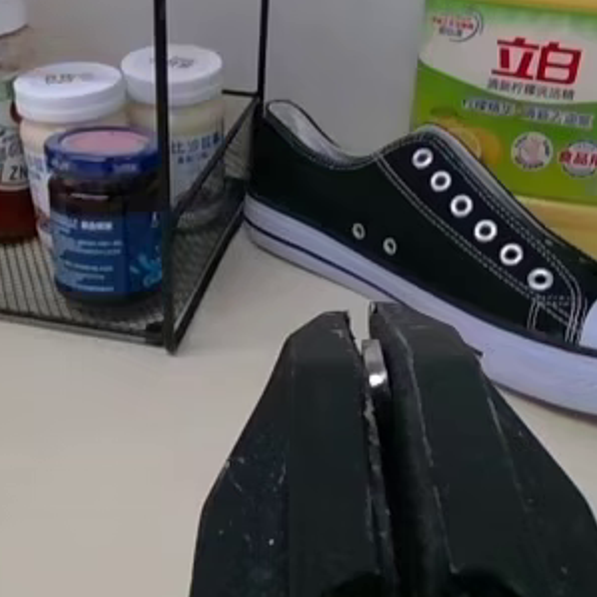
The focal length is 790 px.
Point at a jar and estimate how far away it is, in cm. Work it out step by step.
Pixel: (104, 168)
Opposite edges: (101, 129), (110, 305)
Size in pixels = sqrt((110 - 101)^2 + (305 - 129)^2) = 176 px
Actual size ≈ 8.7 cm
Depth = focal length * actual size / size in pixels = 790 * 8.7 / 176 = 39.1 cm
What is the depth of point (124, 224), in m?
0.376
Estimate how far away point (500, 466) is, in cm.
6.8
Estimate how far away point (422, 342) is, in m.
0.085
